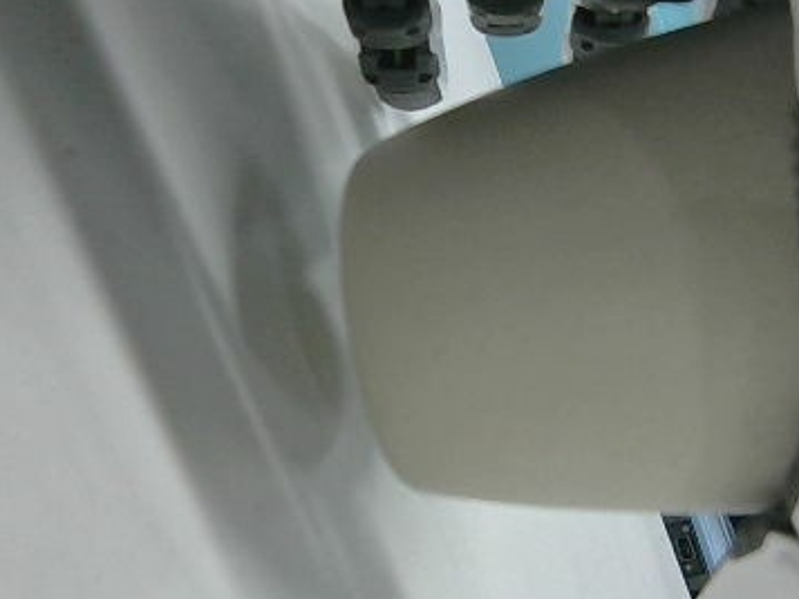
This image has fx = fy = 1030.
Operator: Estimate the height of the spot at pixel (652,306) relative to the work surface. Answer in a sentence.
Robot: Its height is 0.056 m.
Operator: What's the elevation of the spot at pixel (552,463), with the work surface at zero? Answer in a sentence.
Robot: Its height is 0.040 m.
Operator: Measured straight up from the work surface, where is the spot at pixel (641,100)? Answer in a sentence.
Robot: Its height is 0.062 m.
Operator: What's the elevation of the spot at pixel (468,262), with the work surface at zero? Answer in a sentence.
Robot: It's 0.039 m up.
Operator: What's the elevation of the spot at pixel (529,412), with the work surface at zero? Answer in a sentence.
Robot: Its height is 0.040 m.
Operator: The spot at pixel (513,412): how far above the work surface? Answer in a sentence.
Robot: It's 0.038 m up.
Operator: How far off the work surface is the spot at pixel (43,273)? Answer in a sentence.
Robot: It's 0.000 m up.
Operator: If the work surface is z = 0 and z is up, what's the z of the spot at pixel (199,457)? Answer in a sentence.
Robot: Its height is 0.000 m.
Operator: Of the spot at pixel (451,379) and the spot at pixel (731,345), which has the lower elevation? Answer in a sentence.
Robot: It's the spot at pixel (451,379).
